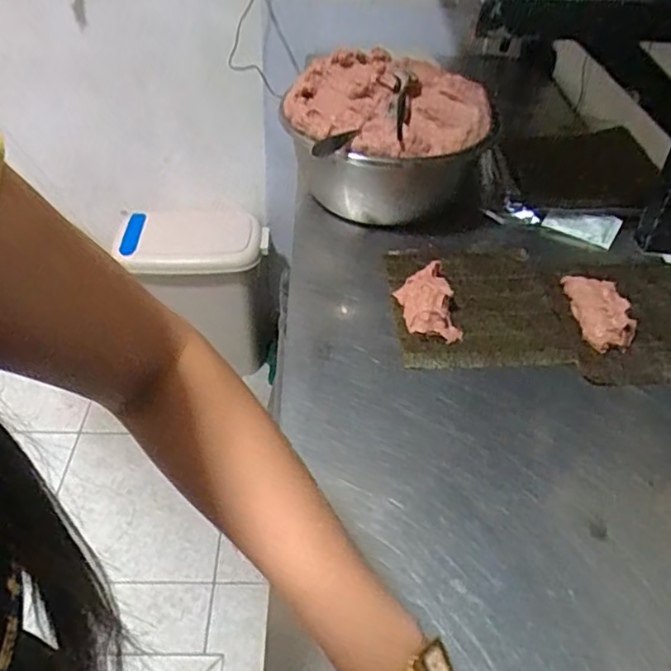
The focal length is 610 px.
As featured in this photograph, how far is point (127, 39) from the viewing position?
4.476 ft

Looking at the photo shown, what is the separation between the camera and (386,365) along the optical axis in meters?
0.65

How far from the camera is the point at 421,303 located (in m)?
0.69

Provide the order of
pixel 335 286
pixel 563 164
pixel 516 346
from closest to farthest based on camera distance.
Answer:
1. pixel 516 346
2. pixel 335 286
3. pixel 563 164

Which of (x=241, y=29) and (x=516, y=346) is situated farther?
(x=241, y=29)

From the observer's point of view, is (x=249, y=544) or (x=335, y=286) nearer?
(x=249, y=544)

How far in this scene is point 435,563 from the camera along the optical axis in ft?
1.60

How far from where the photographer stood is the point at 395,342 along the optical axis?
669 millimetres

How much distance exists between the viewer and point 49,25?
1.32m

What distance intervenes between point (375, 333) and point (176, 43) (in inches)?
41.91

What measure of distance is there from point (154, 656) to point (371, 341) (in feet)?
2.94

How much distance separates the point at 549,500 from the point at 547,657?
0.443 feet

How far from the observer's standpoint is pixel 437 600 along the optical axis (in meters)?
0.47

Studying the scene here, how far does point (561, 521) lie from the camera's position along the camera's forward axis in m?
0.52

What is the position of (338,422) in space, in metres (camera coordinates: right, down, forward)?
(0.003, 0.084, 0.590)

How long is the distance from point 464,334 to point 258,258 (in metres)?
0.88

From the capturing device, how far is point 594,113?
2.981 feet

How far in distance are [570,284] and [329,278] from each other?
29.7 centimetres

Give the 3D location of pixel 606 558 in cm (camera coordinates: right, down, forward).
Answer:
(22.0, 18.1, 49.8)

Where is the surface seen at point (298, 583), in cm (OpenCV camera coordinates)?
(-2.0, 13.2, 32.7)

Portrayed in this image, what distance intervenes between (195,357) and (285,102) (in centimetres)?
55.1

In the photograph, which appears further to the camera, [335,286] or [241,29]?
[241,29]

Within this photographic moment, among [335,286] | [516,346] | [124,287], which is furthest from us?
[335,286]
